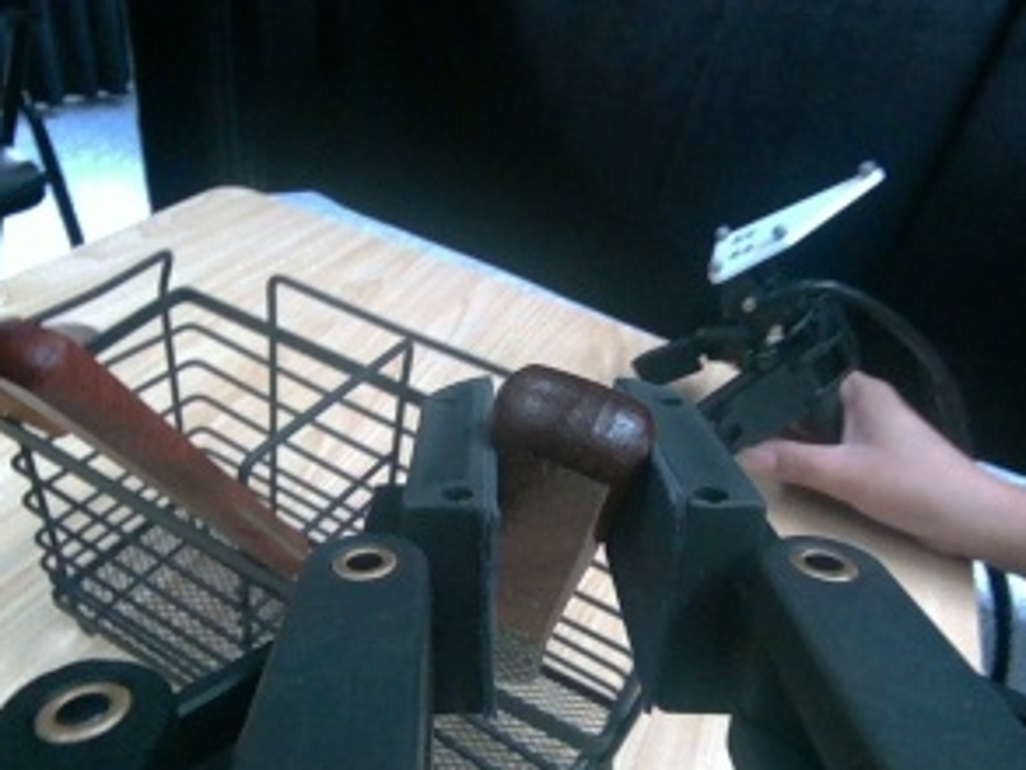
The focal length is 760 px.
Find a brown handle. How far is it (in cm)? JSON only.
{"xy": [29, 355], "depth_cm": 11.2}
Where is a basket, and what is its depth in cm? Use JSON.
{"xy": [194, 614], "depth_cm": 31.4}
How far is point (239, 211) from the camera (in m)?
0.614
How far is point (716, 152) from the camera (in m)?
1.252
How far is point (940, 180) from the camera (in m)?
1.091
